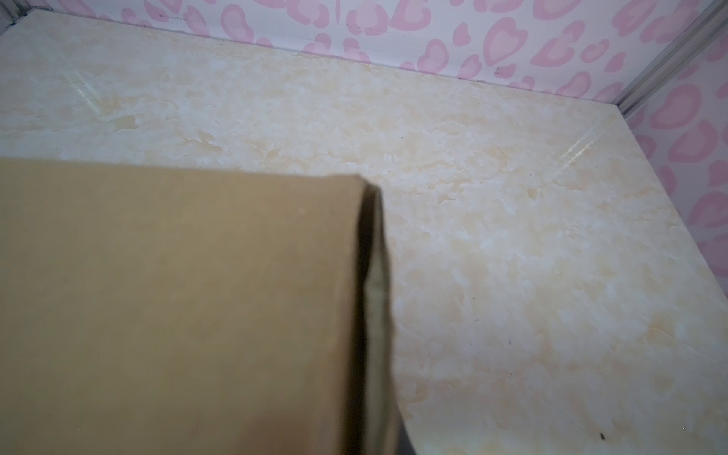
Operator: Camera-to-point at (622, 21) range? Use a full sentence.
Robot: The camera sees the point at (622, 21) at a depth of 0.429 m.
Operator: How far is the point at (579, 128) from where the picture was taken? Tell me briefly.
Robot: The scene depth at the point at (579, 128) is 0.467 m.
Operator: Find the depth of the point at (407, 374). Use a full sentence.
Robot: From where the picture was taken, the point at (407, 374) is about 0.257 m away.
